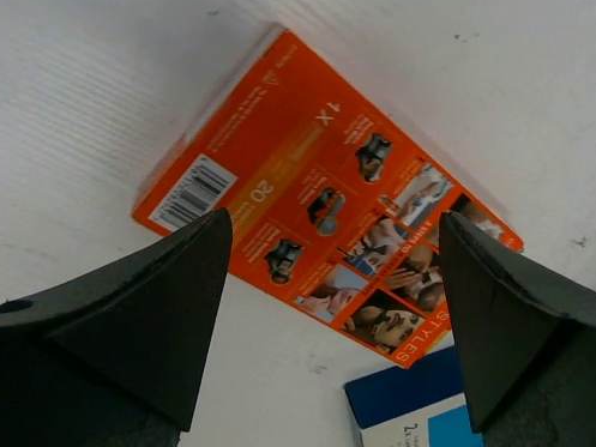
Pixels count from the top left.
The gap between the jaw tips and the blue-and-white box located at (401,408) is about 0.178 m.
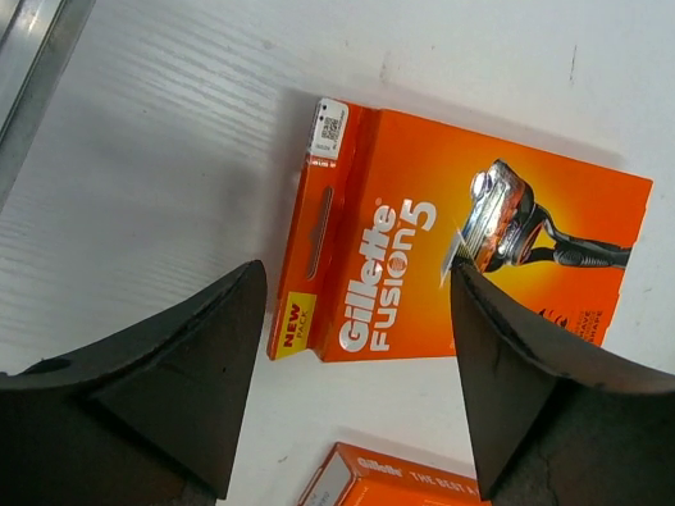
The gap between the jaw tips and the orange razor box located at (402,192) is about 0.051 m.
